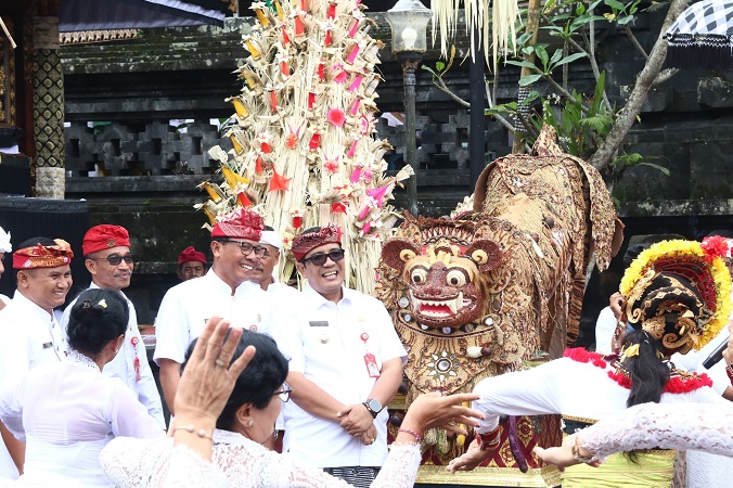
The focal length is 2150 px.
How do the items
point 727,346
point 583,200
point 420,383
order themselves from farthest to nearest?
point 583,200 > point 420,383 > point 727,346

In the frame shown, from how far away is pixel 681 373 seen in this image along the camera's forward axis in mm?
7223

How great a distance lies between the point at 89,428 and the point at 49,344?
260 cm

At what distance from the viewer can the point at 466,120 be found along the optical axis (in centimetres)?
1896

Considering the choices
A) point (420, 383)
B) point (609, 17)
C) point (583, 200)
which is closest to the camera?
point (420, 383)

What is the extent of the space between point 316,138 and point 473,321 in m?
3.08

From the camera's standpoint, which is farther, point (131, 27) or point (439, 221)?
point (131, 27)

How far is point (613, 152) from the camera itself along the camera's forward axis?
15824 mm

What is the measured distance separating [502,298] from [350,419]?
1439 millimetres

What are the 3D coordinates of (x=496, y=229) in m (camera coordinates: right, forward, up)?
(0.66, 10.93, 0.07)

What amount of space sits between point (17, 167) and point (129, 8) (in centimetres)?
251

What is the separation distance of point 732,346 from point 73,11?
10666mm

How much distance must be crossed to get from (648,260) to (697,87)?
9980 millimetres

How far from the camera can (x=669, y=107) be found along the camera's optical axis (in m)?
17.7

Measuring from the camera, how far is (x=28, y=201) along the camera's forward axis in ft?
45.5

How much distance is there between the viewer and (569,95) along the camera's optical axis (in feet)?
54.2

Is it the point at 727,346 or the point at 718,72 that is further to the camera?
the point at 718,72

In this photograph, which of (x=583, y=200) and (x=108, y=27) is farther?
(x=108, y=27)

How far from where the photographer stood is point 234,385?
5427 millimetres

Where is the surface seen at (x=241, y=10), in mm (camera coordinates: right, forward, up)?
(-1401, 24027, 2614)

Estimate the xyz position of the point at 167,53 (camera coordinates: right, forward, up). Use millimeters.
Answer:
(-1842, 19880, 1761)

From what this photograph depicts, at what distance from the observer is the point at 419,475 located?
10.8m

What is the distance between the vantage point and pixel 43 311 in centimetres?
992
